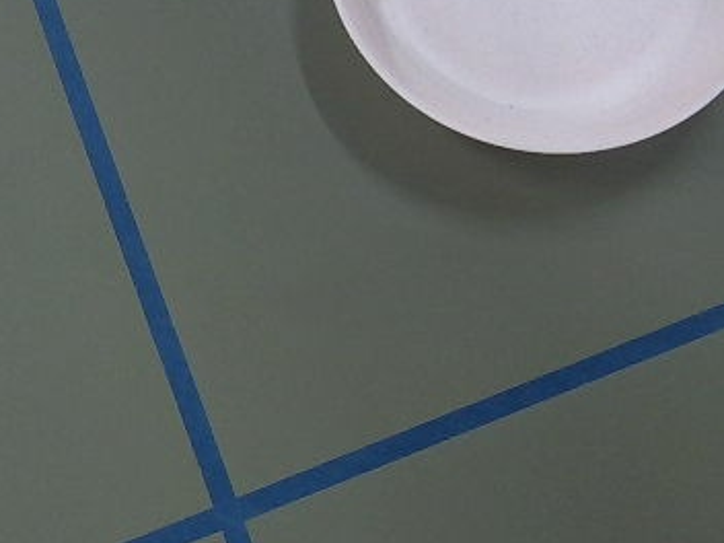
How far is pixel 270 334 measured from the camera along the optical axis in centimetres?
41.4

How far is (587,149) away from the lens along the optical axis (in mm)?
411

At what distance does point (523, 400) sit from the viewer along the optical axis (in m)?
0.413

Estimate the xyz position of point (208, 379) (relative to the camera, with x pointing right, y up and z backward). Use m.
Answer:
(-0.066, -0.046, -0.410)

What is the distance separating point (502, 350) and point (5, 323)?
216 mm

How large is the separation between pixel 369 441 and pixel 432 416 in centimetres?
2.9

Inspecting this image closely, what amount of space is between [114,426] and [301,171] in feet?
0.450

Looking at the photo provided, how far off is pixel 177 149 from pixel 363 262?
0.097 m

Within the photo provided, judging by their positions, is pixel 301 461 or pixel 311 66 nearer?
pixel 301 461

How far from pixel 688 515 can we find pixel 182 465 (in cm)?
21.4

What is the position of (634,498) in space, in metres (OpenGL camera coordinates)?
(0.115, -0.096, -0.408)

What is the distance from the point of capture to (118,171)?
1.385 feet

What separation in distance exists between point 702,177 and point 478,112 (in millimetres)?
105

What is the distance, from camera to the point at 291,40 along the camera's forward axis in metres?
0.434

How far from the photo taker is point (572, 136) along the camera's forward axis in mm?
419

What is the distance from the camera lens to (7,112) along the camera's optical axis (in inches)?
16.70

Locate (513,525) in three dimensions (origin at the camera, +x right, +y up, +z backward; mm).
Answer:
(63, -106, -405)

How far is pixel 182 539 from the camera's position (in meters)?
0.399

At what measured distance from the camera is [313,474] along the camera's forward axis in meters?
0.405

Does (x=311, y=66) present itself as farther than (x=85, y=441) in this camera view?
Yes
